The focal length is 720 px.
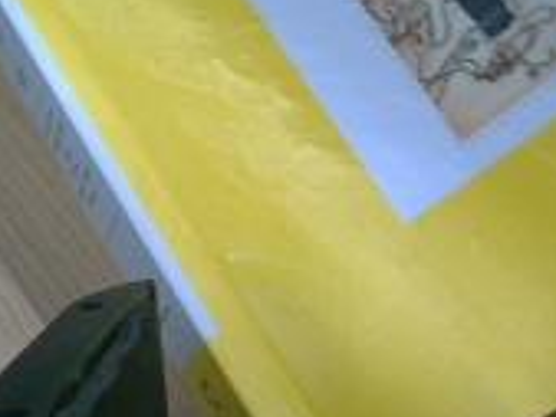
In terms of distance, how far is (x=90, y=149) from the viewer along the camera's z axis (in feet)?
0.41

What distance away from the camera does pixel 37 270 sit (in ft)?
0.48

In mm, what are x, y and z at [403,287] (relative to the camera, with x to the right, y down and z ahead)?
(22, 14, 124)

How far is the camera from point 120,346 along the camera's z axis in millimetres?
80

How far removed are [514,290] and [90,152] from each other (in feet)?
0.25

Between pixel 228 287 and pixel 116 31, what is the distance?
2.27 inches

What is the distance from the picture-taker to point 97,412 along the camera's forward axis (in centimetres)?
7.0

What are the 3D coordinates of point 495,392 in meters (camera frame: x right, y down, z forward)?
(0.037, 0.031, 0.116)

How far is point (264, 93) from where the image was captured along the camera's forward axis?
139 mm

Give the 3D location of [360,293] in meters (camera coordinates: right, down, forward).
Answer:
(0.015, 0.015, 0.124)

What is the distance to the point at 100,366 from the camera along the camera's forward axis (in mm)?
76

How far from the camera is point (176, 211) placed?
0.416 feet

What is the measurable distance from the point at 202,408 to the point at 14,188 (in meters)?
0.07

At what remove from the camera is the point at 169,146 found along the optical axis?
135mm

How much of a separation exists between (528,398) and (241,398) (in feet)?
0.16

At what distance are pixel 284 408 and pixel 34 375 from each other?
4.7 cm

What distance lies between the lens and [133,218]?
11.9cm
